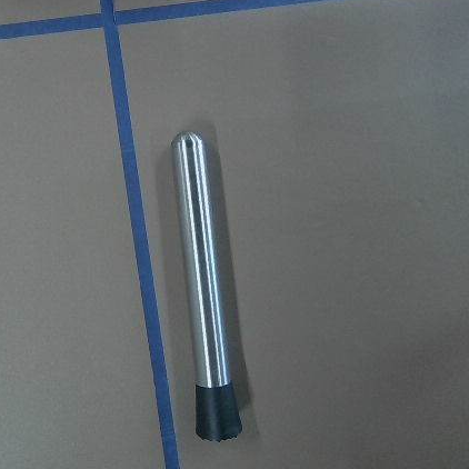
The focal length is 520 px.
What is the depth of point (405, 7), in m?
0.376
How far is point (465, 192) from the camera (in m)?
0.380
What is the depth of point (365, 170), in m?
0.376
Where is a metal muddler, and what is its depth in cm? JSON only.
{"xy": [217, 408], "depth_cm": 35.3}
